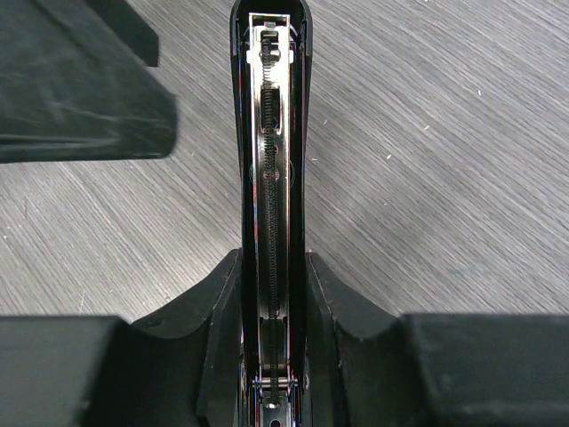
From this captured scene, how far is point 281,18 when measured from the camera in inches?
4.24

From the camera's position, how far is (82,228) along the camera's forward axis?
226 mm

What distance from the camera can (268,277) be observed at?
0.122m

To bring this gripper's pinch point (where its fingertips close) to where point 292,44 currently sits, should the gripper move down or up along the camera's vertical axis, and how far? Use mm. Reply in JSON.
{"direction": "up", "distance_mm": 74}

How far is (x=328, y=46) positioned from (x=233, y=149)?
0.292ft

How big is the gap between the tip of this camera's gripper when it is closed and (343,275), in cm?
5.9

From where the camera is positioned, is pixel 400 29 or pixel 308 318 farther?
pixel 400 29

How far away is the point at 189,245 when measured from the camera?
211mm

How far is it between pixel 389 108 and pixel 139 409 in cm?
20.9

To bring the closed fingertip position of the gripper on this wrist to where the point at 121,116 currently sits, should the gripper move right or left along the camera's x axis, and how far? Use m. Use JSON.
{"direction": "left", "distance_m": 0.029}

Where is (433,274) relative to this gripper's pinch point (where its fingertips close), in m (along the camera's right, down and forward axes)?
(0.084, 0.012, 0.035)

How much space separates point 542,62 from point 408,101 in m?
0.076

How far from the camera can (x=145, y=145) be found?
0.072 m

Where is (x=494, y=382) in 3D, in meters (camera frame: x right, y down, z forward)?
(0.019, 0.015, 0.031)

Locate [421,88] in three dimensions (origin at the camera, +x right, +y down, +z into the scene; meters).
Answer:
(0.084, -0.076, 0.204)

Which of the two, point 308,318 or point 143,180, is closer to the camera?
point 308,318

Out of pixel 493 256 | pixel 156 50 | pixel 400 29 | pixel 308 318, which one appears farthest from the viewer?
pixel 400 29

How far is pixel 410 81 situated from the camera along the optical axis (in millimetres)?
207

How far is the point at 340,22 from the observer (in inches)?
8.72

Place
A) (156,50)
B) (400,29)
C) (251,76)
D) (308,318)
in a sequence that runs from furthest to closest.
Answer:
(400,29), (156,50), (251,76), (308,318)

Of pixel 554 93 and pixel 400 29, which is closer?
pixel 554 93

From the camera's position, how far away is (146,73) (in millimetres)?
67

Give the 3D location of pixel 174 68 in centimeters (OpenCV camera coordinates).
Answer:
(-7.2, -10.2, 23.7)

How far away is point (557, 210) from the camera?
0.590 ft

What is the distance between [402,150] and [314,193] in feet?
0.183

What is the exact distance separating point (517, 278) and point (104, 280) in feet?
0.771

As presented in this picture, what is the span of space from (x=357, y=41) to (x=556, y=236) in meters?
0.157
